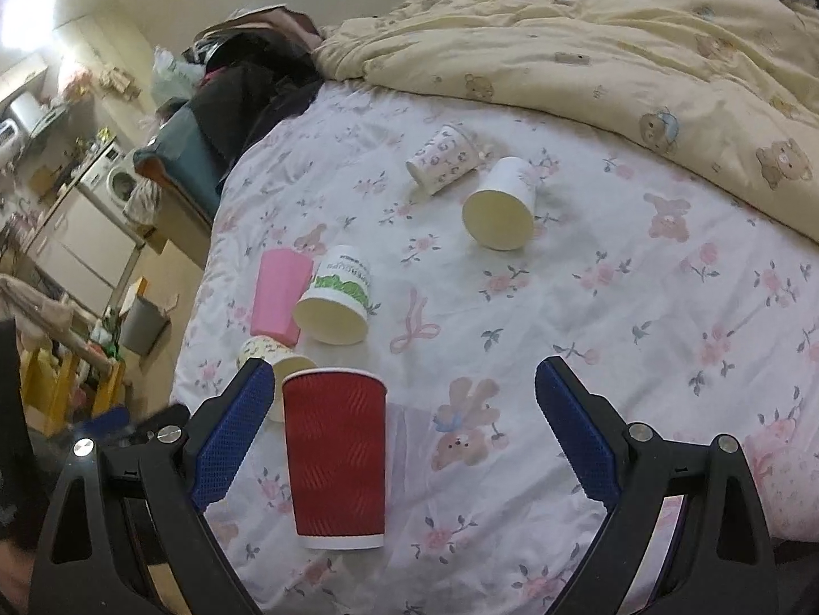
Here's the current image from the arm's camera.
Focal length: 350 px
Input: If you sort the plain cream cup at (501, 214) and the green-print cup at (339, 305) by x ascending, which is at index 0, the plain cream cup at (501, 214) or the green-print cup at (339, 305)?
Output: the green-print cup
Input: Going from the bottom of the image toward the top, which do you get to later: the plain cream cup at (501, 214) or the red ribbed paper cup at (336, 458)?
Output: the plain cream cup
